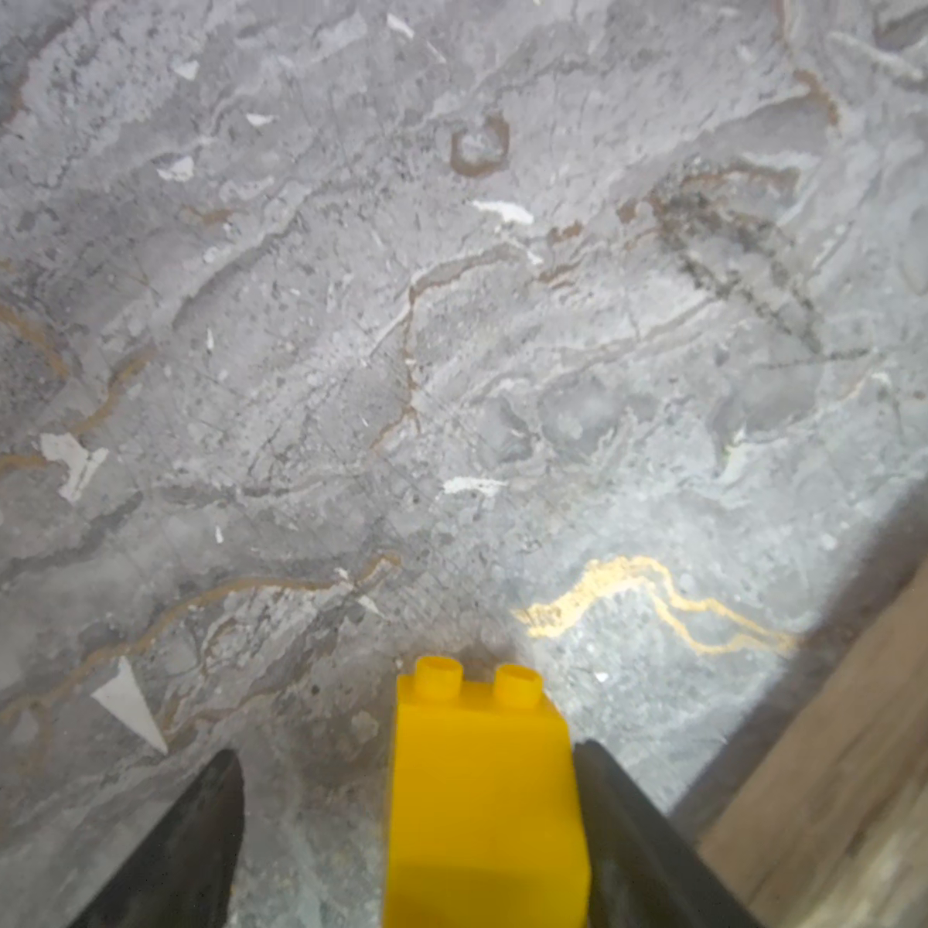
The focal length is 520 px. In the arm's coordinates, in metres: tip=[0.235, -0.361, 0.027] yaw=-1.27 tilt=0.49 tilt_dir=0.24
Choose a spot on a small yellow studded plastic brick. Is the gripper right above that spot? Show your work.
Small yellow studded plastic brick: at (482, 803)
Where the gripper would land: (402, 780)
Offset right in the image ~ 0.012 m
Offset up in the image ~ 0.004 m
Image right, in the arm's axes = (cos(yaw), sin(yaw)) = (cos(-1.27), sin(-1.27)) = (0.296, -0.955)
Image up, in the arm's axes = (-sin(yaw), cos(yaw)) = (0.955, 0.296)
Move = offset right * image right + offset up * image up = 0.012 * (0.296, -0.955) + 0.004 * (0.955, 0.296) = (0.007, -0.010) m
Target = tip + move = (0.235, -0.361) + (0.007, -0.010) = (0.242, -0.371) m
Length of the move = sqrt(0.007**2 + (-0.010)**2) = 0.012 m
Lined up (within 0.02 m)? 0.012 < 0.02, so yes
